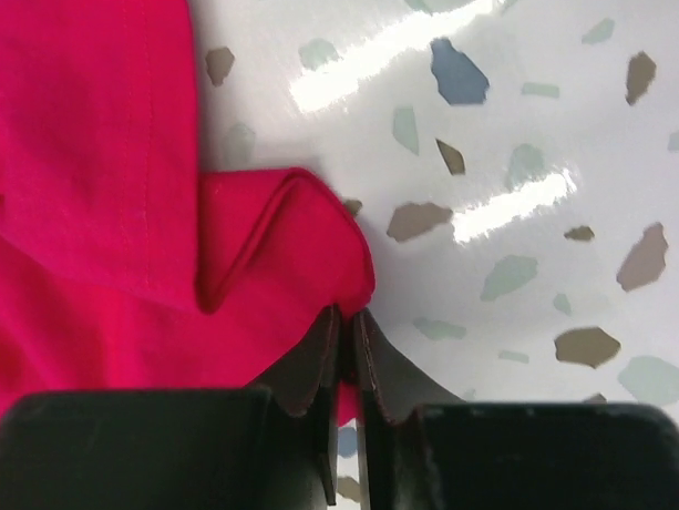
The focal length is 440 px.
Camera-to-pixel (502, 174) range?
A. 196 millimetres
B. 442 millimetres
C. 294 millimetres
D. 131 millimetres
D
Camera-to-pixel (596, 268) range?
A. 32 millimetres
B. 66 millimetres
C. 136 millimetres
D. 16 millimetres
C
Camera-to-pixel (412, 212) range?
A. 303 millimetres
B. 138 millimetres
B
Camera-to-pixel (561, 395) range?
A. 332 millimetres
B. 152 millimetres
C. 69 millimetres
B
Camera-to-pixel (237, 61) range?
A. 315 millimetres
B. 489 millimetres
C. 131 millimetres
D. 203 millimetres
C
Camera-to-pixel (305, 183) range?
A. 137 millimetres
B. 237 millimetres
A
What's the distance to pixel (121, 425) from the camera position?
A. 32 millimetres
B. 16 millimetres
A
